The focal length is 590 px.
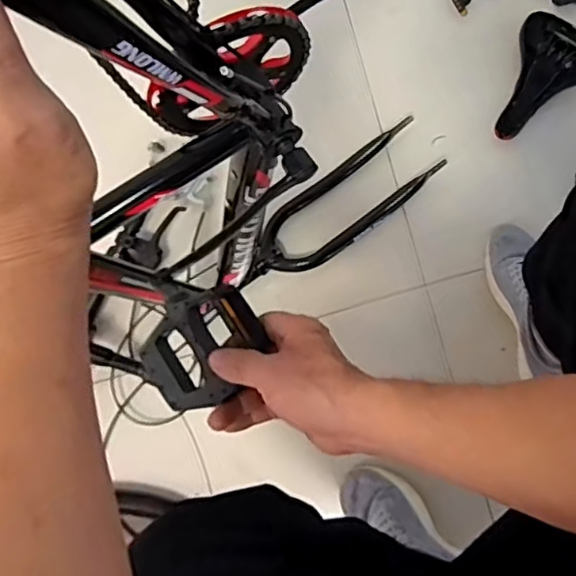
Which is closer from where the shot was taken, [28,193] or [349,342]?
[28,193]

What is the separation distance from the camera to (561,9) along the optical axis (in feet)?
3.02

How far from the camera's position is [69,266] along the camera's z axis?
281mm

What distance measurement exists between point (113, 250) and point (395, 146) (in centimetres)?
49.2

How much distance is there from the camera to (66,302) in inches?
10.92

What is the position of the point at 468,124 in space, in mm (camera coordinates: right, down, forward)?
(312, -280, 958)

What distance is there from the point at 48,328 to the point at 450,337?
79.7 centimetres

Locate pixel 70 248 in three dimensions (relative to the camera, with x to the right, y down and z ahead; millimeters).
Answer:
(-90, -20, 282)

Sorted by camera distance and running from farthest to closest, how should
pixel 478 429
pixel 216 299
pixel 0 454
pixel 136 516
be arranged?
pixel 136 516 → pixel 216 299 → pixel 478 429 → pixel 0 454

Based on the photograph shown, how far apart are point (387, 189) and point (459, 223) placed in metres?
0.14

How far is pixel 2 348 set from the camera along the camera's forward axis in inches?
10.29

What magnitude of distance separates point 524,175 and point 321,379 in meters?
0.66

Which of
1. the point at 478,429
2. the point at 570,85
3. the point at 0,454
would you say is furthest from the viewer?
the point at 570,85

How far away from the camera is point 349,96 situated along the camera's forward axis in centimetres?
99.1

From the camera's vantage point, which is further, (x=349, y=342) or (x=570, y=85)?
(x=349, y=342)

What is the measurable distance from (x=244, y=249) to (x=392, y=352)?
362 millimetres

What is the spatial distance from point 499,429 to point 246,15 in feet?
1.27

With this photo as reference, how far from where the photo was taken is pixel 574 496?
348mm

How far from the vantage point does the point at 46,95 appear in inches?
9.61

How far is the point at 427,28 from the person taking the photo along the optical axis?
3.221 feet

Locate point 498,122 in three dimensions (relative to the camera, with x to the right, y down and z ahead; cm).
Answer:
(35.7, -27.8, 92.9)

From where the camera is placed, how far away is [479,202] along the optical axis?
96.0 cm

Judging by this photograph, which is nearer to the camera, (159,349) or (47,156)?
(47,156)
